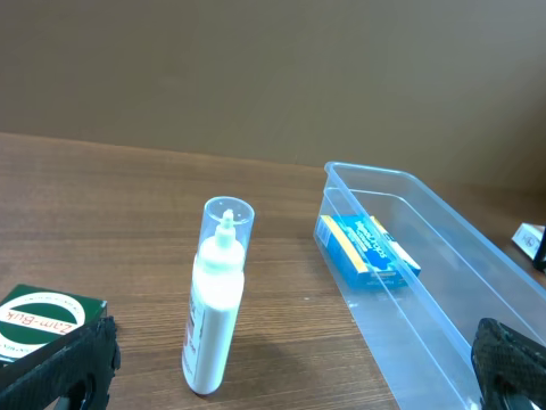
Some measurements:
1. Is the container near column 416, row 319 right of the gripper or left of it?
Right, as far as I can tell.
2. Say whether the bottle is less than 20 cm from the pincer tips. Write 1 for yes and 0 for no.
1
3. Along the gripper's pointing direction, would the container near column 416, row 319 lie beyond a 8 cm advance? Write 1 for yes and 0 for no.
1
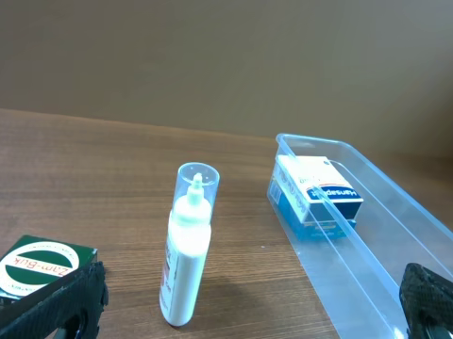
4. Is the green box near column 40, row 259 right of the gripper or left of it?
Left, as far as I can tell.
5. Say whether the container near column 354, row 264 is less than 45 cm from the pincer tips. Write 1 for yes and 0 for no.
1
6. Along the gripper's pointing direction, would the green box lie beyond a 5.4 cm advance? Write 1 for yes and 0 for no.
1
